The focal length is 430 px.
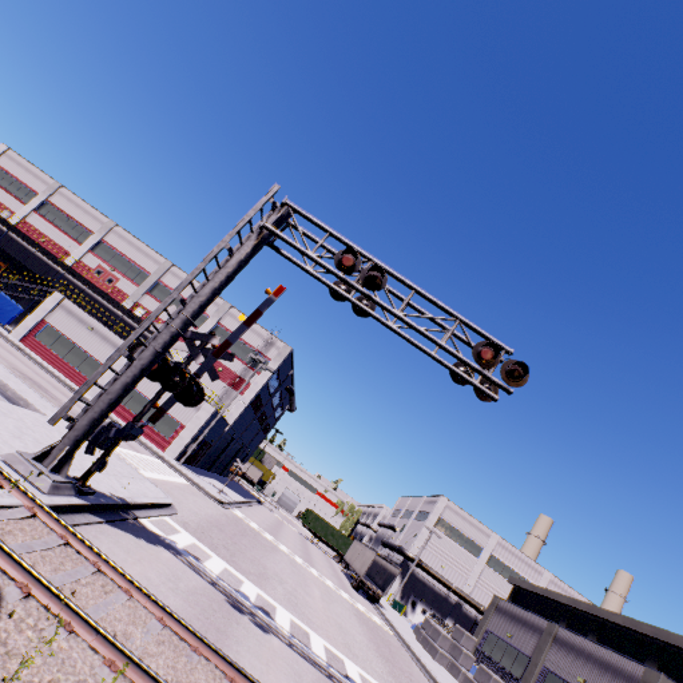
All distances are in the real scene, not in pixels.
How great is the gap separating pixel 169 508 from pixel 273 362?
2763cm

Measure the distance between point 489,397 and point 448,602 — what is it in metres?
52.1

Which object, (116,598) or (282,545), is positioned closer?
(116,598)

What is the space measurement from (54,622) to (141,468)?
17.5 m

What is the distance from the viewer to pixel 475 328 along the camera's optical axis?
1107 cm

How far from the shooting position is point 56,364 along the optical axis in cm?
3363

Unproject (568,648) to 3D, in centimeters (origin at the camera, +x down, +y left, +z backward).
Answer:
(1800, -1324, -2398)

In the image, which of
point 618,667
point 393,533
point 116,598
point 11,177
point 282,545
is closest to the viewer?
point 116,598

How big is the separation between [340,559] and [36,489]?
55354 mm

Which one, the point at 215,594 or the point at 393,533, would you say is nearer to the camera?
the point at 215,594

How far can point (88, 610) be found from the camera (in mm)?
5922

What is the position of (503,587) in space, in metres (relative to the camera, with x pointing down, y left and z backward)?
(31.67, -20.68, -53.09)

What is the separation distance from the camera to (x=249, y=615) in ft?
37.1

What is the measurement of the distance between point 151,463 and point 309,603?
1246 cm

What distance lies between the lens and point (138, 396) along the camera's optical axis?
33507 mm

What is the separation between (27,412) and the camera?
14032 millimetres

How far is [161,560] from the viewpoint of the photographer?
1054 cm

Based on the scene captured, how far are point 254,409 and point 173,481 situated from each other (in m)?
23.3

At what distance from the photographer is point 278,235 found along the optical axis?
1145cm

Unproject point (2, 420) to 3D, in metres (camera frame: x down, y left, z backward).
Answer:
(2.17, 9.19, -11.27)

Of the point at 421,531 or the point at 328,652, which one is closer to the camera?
the point at 328,652

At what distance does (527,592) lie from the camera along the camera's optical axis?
44982 millimetres

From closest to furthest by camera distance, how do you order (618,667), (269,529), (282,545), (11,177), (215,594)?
(215,594) → (618,667) → (282,545) → (269,529) → (11,177)
